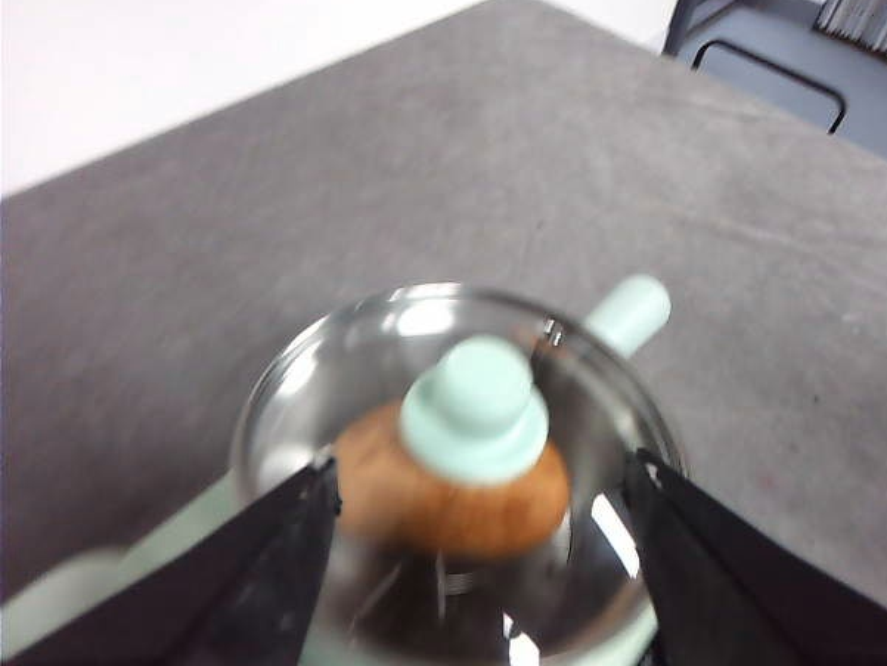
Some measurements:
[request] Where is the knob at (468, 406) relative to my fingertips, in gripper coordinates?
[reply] Left by 6 mm; down by 28 mm; forward by 77 mm
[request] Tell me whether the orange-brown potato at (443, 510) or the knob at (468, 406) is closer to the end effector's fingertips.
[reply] The knob
